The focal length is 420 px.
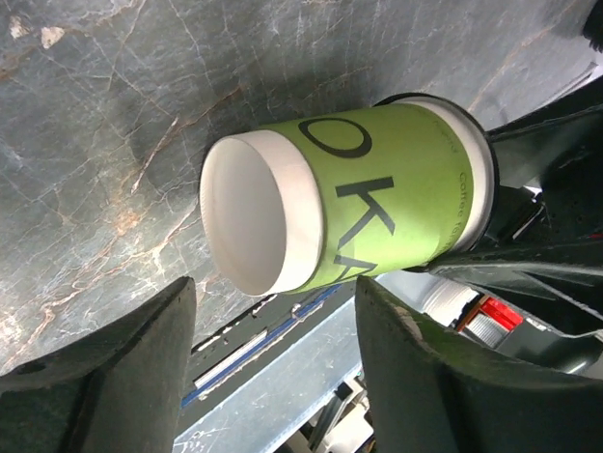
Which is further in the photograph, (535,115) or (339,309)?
(339,309)

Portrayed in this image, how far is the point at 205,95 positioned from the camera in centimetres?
14.9

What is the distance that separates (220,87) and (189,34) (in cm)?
2.4

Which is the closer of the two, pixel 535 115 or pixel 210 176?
pixel 210 176

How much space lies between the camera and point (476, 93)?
337mm

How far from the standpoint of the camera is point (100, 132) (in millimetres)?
128

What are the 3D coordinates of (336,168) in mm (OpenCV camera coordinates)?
(12, -20, 145)

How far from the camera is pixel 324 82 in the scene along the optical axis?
0.193 m

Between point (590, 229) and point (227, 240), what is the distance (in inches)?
7.12

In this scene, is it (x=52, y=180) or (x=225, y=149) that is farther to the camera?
(x=225, y=149)

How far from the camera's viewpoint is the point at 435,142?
169mm

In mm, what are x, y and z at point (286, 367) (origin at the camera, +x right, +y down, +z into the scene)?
(-17, 150, 442)

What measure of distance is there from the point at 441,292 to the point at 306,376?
375mm

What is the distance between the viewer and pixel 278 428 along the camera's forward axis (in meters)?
0.628

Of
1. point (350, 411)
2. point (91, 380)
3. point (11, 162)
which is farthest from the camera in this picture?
point (350, 411)

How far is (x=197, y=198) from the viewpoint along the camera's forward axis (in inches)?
7.10

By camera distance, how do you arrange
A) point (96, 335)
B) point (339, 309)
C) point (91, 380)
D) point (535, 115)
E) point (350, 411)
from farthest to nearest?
point (350, 411) > point (339, 309) > point (535, 115) > point (96, 335) > point (91, 380)

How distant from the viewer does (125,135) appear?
13.5 cm

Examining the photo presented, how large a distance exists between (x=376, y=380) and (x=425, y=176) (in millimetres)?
83

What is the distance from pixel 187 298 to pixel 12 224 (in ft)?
0.197

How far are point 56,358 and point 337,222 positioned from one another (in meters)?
0.093

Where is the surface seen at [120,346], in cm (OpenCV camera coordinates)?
(-3.7, 2.4, 8.2)

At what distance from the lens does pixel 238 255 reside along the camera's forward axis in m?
0.160
